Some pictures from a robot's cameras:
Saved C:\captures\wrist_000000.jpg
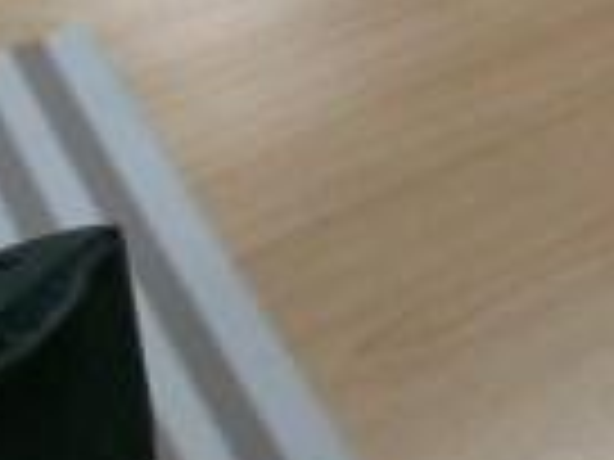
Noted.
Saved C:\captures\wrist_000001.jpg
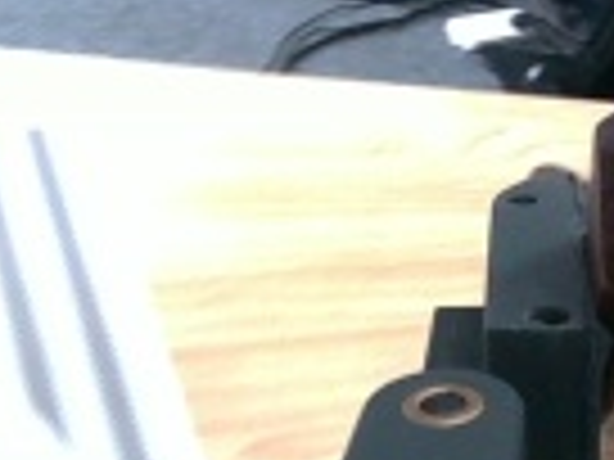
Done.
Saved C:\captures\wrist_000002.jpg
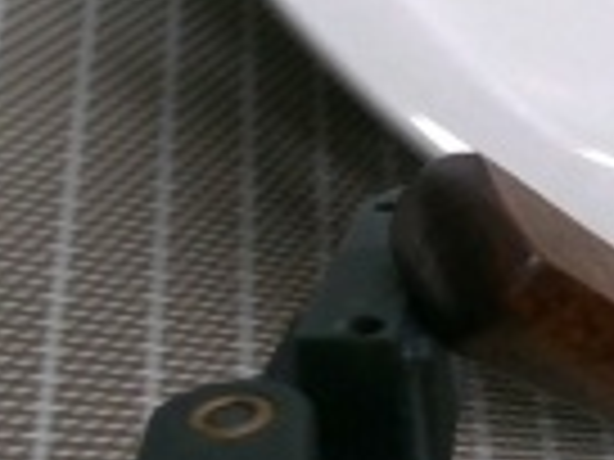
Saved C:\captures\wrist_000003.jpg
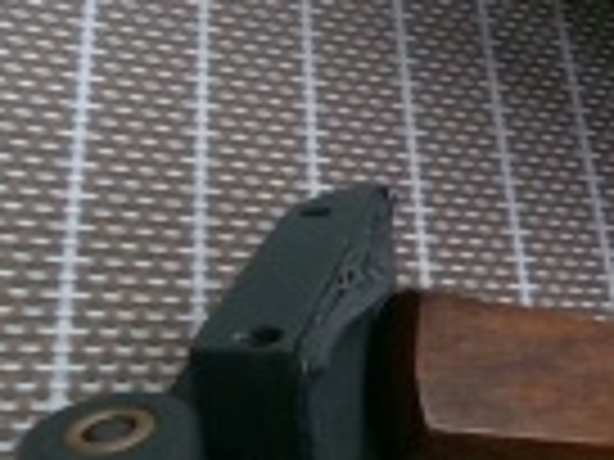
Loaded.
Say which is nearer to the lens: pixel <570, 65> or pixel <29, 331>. pixel <29, 331>
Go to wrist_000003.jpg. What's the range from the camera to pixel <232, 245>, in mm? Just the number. 114
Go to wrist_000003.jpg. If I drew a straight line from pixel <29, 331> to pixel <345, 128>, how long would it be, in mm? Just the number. 44
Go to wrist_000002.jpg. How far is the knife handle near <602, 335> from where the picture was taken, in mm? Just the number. 82
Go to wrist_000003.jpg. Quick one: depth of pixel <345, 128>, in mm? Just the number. 125
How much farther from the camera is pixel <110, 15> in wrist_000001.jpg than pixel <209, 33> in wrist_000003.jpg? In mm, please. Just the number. 1463
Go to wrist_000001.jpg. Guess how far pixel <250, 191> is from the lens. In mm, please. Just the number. 466
